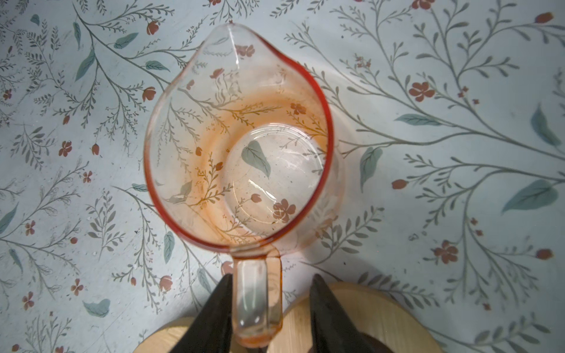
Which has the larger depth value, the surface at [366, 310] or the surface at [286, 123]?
The surface at [286, 123] is further away.
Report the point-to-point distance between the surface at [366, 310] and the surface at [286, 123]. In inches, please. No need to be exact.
I'd say 5 inches.
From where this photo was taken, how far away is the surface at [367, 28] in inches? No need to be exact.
Roughly 6 inches.
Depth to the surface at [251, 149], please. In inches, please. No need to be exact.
About 7 inches from the camera.
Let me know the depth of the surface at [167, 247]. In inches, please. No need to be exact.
Looks like 6 inches.
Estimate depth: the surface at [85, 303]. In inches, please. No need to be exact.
Estimated at 7 inches.
